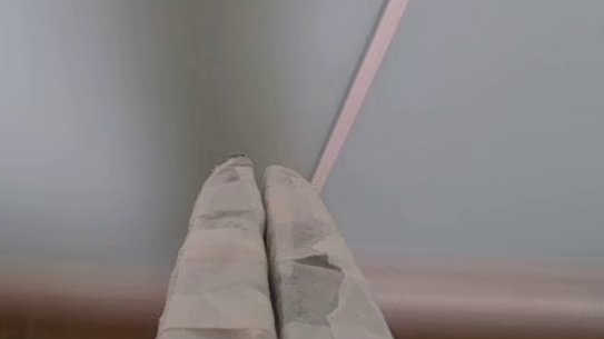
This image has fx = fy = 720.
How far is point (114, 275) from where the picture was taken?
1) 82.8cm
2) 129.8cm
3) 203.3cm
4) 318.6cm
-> 1)
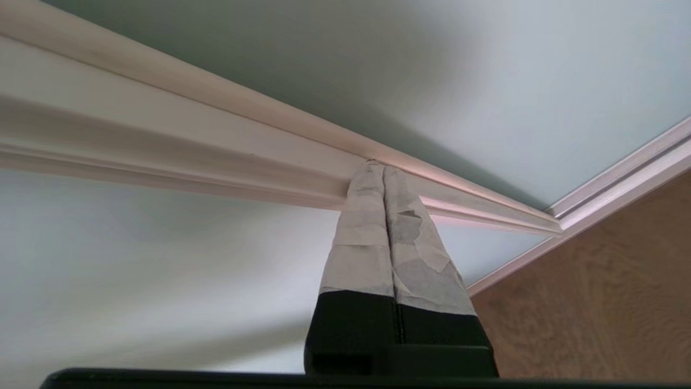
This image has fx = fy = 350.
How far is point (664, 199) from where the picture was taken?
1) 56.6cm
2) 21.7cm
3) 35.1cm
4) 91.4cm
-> 1)
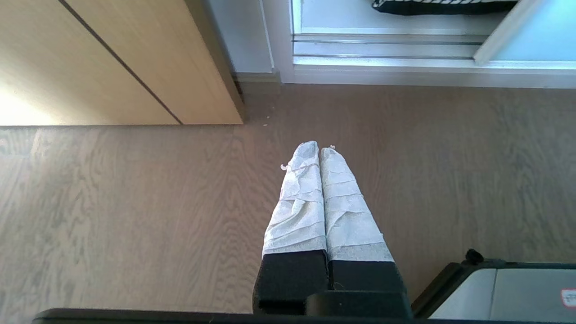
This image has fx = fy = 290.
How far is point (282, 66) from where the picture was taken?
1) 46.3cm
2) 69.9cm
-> 2)
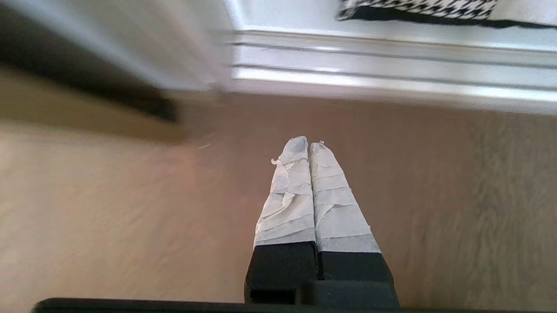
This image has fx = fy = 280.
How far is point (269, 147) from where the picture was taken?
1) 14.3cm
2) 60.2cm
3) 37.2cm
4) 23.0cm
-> 2)
